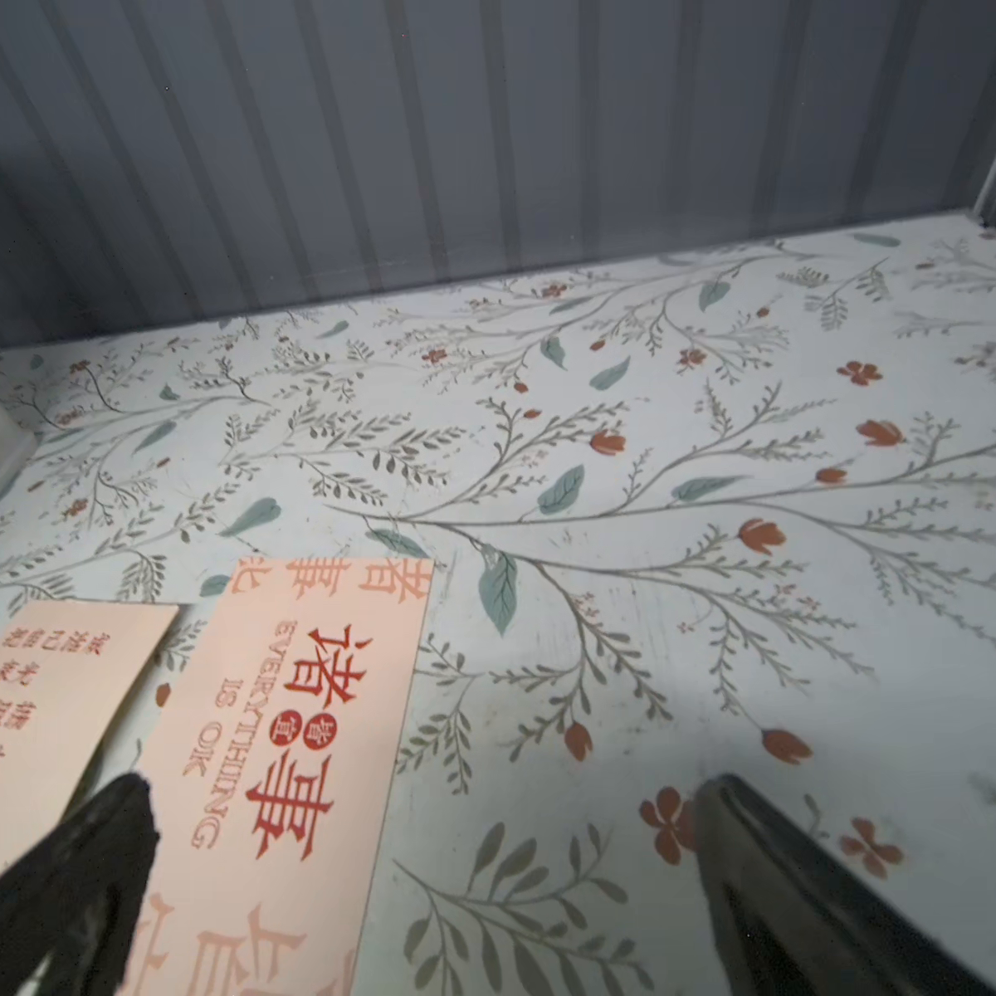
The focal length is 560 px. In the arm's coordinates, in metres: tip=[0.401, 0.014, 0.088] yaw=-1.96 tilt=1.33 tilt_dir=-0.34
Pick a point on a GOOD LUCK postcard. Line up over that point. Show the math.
GOOD LUCK postcard: at (4, 741)
Where the gripper would land: (487, 938)
Gap right in the image ≈ -0.179 m
Gap up in the image ≈ 0.062 m
Image right, in the arm's axes = (cos(yaw), sin(yaw)) = (cos(-1.96), sin(-1.96)) = (-0.379, -0.925)
Image up, in the arm's axes = (-sin(yaw), cos(yaw)) = (0.925, -0.379)
Move = gap right · image right + gap up · image up = -0.179 · (-0.379, -0.925) + 0.062 · (0.925, -0.379) = (0.125, 0.142) m
Goal = tip + move = (0.401, 0.014) + (0.125, 0.142) = (0.526, 0.156) m
Length of the move = √(0.125² + 0.142²) = 0.189 m
Lined up before the move (within 0.02 m)? 0.189 ≥ 0.02, so no
